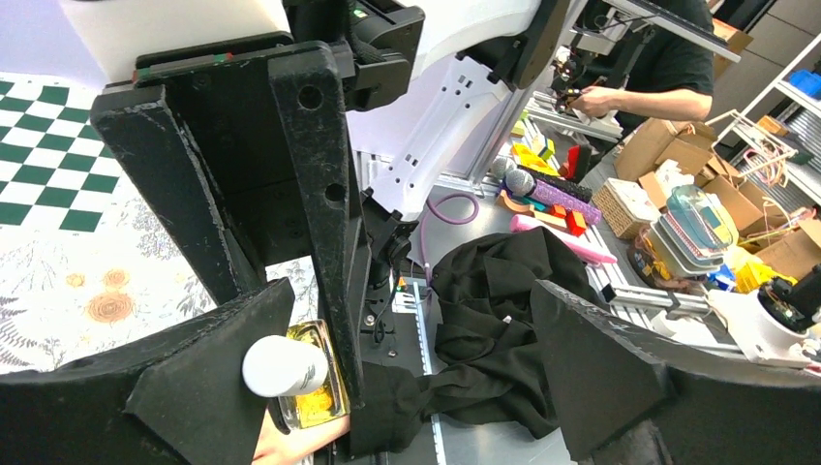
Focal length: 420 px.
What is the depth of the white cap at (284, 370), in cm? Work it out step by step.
Actual span ≈ 1.6 cm
Opposite edges: (282, 336), (287, 395)
Apparent span = √((287 − 282)² + (395 − 336)²) = 59 px
Depth = focal length × actual span / apparent span = 420 × 1.6 / 59 = 11.4 cm
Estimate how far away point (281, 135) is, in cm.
14.8
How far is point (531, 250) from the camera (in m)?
0.679
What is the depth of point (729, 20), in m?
3.708
